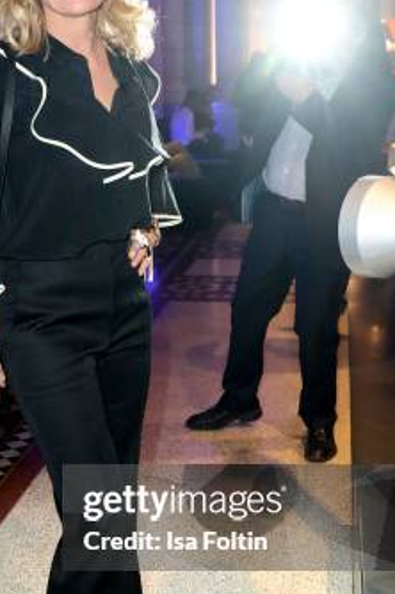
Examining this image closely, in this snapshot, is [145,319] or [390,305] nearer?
[145,319]

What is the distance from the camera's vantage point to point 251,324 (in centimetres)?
420

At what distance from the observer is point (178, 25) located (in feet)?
51.3

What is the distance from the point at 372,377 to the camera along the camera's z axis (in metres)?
5.22

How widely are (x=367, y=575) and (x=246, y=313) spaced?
1569 mm

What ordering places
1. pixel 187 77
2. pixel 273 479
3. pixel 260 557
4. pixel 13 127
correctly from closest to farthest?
pixel 13 127, pixel 260 557, pixel 273 479, pixel 187 77

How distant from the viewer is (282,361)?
5.46 m

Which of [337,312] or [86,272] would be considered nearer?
[86,272]

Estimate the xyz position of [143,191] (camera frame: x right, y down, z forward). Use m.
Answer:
(-0.11, -0.21, 2.08)

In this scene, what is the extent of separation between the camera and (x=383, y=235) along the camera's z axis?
1453mm

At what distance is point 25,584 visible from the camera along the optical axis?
2983 mm

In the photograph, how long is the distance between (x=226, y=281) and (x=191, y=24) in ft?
30.5

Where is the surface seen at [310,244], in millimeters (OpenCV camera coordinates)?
(419, -194, 3903)

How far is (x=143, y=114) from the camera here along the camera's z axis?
2122 mm

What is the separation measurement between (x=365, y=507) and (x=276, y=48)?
5.68 feet

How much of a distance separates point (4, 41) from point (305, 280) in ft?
7.21

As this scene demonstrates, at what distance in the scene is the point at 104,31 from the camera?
2.09 metres

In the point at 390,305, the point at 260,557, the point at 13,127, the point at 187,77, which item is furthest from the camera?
the point at 187,77

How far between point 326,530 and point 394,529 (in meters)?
0.23

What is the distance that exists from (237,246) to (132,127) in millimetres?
7679

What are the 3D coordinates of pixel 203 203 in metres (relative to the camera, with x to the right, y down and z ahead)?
(0.06, -0.94, 10.51)

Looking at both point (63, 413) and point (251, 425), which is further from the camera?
point (251, 425)

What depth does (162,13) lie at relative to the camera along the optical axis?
1487cm
